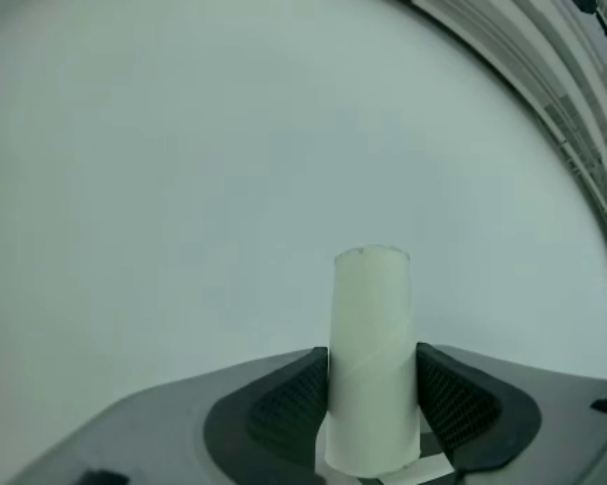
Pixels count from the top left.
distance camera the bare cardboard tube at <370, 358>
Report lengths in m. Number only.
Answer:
0.092
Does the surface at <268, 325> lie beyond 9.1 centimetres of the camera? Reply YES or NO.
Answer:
YES
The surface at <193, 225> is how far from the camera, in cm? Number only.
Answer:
21.3
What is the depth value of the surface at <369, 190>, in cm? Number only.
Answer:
26.1
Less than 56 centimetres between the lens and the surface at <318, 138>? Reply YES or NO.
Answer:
YES
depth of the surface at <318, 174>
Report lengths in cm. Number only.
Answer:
25.4
